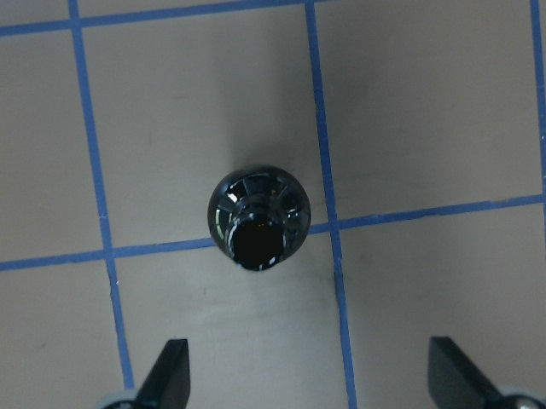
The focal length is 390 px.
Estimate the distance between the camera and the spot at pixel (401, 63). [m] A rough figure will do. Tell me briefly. Roughly 0.42 m.
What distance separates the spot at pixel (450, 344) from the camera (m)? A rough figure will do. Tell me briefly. Estimated at 0.14 m.
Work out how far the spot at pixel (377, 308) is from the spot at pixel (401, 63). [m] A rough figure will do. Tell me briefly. 0.27 m or so.
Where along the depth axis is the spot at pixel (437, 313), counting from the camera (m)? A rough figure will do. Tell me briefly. It's roughly 0.44 m from the lens.
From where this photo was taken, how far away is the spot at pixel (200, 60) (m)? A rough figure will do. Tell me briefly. Somewhere near 0.41 m.
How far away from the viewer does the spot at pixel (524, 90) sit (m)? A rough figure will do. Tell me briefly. Close to 0.43 m.
